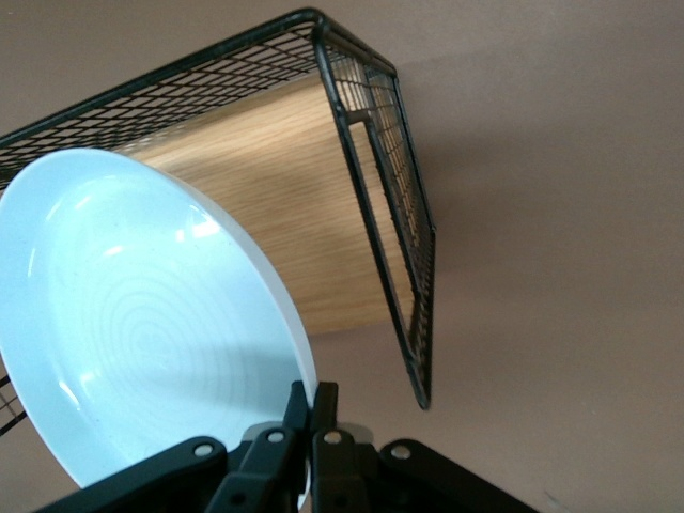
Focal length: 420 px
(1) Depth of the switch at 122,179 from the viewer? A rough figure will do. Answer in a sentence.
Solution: I can't spot any switch.
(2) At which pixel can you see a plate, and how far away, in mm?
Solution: 140,322, 186 mm
